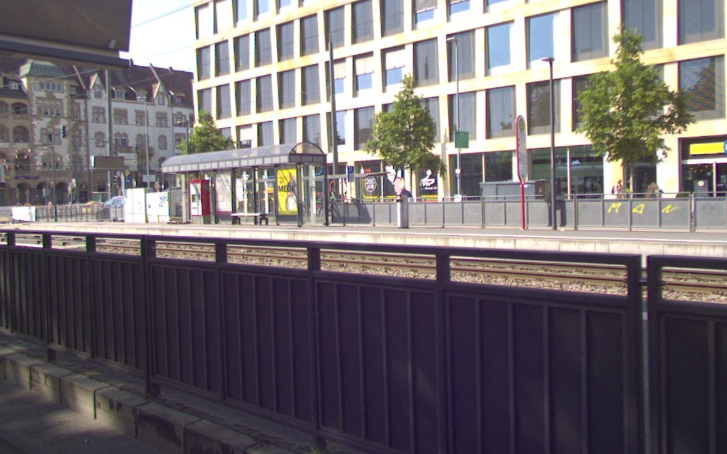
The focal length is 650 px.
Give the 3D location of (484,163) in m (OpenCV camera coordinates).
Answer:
(7.39, -3.77, 40.10)

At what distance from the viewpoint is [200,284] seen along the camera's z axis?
331 inches

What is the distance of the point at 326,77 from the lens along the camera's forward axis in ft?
159

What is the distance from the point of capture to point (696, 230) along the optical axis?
15.7 m

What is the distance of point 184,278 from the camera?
9122mm

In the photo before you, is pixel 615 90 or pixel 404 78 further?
pixel 404 78

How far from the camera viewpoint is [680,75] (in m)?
32.7

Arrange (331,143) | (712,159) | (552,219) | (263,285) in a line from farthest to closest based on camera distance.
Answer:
(331,143) → (712,159) → (552,219) → (263,285)

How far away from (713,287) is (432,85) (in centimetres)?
3425

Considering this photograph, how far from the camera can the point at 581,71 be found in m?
35.4

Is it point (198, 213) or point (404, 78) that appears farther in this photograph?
point (404, 78)

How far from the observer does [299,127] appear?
1977 inches

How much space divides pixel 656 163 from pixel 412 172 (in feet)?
40.7

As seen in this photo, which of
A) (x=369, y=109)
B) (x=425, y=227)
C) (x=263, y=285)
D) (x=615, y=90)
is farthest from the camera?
(x=369, y=109)

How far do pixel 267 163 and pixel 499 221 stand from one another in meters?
8.52

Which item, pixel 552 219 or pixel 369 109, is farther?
pixel 369 109

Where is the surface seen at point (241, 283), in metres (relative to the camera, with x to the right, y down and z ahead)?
(-1.59, 0.71, 8.43)

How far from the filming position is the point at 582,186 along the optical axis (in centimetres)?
5486

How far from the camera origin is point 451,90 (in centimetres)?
4095

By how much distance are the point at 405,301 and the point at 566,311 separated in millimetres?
1592

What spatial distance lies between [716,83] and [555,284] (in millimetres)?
25936

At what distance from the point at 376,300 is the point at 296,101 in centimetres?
4503

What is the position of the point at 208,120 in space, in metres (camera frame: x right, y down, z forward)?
(-11.53, -7.67, 47.63)
